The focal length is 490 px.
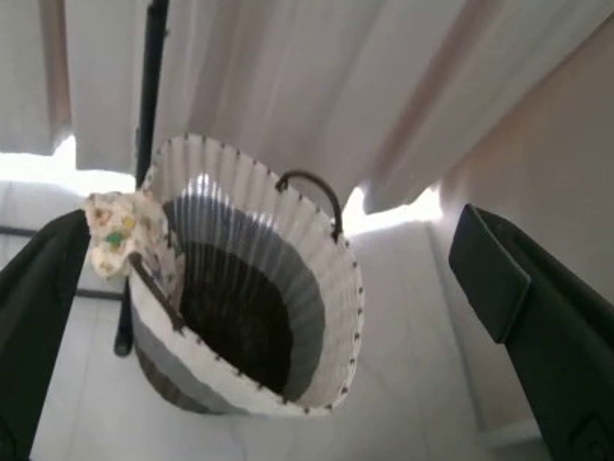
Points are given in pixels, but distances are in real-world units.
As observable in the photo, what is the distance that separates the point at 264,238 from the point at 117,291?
1.344ft

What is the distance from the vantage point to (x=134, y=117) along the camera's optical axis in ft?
3.690

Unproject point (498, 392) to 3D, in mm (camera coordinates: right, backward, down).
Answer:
(464, -1288, 399)

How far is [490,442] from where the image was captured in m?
1.278

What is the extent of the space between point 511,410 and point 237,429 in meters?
0.655

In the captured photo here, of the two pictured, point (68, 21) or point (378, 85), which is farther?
point (378, 85)

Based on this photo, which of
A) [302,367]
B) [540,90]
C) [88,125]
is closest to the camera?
[302,367]

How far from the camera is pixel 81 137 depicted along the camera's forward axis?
1.162 metres

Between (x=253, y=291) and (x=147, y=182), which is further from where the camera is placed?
(x=253, y=291)

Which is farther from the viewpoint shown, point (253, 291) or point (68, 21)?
point (253, 291)

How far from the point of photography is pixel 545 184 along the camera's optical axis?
50.58 inches

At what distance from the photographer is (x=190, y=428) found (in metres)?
1.058

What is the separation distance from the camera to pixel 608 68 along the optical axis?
3.848 ft

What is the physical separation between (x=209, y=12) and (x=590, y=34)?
2.700 feet

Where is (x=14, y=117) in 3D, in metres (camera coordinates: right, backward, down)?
(-0.712, -1.107, -0.277)

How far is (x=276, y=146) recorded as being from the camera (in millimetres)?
1212

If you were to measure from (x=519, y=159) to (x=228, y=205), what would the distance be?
0.797m

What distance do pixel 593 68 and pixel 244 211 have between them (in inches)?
33.73

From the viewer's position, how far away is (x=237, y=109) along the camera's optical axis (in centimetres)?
114.7

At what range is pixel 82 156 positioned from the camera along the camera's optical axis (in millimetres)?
1216

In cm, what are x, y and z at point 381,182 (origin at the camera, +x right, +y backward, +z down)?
(20.1, -142.6, -13.5)

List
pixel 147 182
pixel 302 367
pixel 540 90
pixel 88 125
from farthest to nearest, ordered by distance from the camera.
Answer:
pixel 540 90 → pixel 88 125 → pixel 302 367 → pixel 147 182

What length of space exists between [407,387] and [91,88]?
106.0 cm
